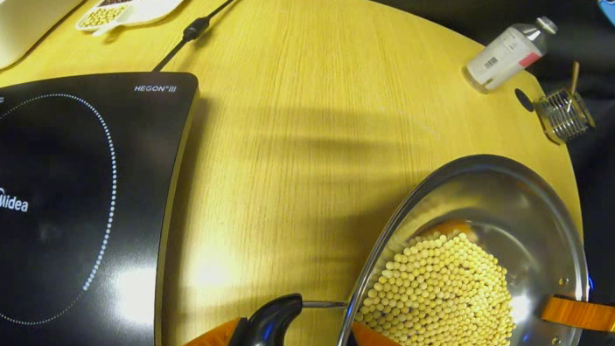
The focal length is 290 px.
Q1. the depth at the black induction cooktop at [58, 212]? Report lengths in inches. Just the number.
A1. 5

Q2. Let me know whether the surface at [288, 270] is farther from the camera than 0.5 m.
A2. no

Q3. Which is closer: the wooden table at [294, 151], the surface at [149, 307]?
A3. surface at [149, 307]

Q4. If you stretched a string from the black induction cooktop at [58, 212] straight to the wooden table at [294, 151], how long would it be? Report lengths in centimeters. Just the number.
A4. 19

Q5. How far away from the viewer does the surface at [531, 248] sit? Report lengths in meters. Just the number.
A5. 0.19

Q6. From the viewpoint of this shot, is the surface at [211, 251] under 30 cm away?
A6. yes

